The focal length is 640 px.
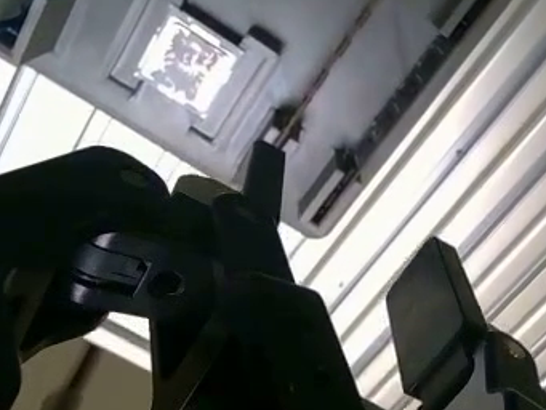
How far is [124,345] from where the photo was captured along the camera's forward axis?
382 millimetres

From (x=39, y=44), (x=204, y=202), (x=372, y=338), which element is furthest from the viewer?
(x=372, y=338)

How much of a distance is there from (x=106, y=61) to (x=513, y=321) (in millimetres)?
258

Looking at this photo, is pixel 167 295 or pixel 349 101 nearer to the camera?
pixel 167 295

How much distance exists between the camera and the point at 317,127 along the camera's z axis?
1.008 ft

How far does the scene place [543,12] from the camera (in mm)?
284

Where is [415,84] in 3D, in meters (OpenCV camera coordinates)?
(0.067, -0.056, 0.295)

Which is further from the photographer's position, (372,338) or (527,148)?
(372,338)

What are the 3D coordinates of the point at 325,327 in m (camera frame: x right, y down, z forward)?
(0.008, 0.018, 0.090)

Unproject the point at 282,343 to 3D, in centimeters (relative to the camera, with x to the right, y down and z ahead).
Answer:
(0.1, 1.8, 8.3)

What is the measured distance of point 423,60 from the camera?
29.0 cm

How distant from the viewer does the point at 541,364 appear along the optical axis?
1.200 feet

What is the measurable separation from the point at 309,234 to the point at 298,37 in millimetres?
98

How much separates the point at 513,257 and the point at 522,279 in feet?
0.055

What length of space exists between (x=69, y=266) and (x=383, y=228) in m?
0.260

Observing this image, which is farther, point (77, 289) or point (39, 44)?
point (39, 44)

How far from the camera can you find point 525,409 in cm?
9.0

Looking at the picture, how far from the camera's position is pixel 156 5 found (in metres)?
0.284

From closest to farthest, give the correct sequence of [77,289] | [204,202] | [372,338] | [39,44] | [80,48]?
[77,289]
[204,202]
[39,44]
[80,48]
[372,338]

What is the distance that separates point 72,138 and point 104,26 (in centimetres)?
6.4

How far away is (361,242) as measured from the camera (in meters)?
0.343

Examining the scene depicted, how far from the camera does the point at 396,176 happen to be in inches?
12.80

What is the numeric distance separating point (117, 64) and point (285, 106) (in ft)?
0.257
